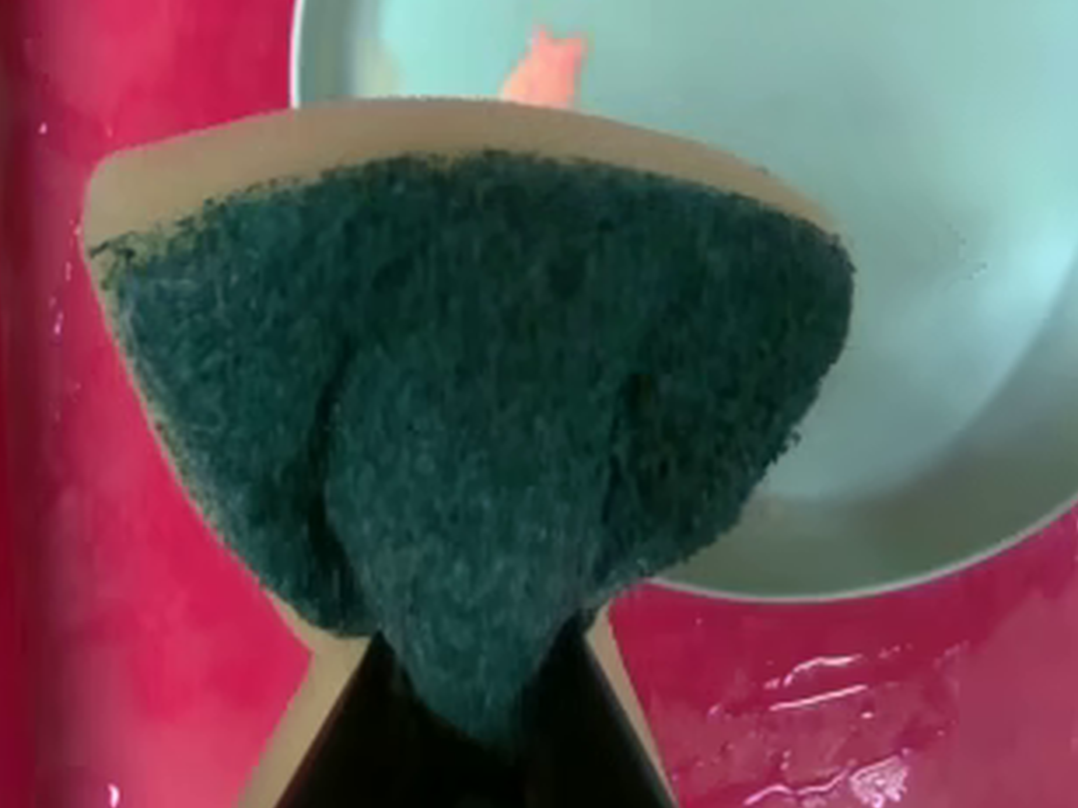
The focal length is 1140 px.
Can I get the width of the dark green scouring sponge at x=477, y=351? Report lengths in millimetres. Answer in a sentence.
The real width of the dark green scouring sponge at x=477, y=351 is roughly 37 millimeters.
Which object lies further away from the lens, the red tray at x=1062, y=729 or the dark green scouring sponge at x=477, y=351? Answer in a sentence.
Of the pair the red tray at x=1062, y=729 and the dark green scouring sponge at x=477, y=351, the one farther out is the red tray.
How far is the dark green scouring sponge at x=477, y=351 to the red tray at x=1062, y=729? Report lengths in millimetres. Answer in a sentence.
The estimated distance from the red tray at x=1062, y=729 to the dark green scouring sponge at x=477, y=351 is 241 millimeters.
